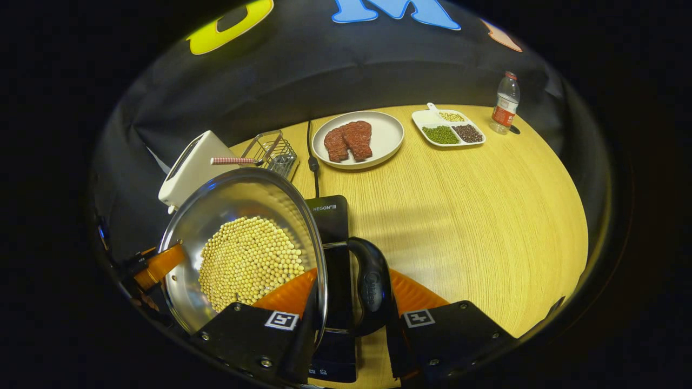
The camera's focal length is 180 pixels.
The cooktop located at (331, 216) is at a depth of 221 millimeters.
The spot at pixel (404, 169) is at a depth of 308 millimeters.
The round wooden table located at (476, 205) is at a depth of 230 millimeters.
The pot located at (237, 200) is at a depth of 207 millimeters.
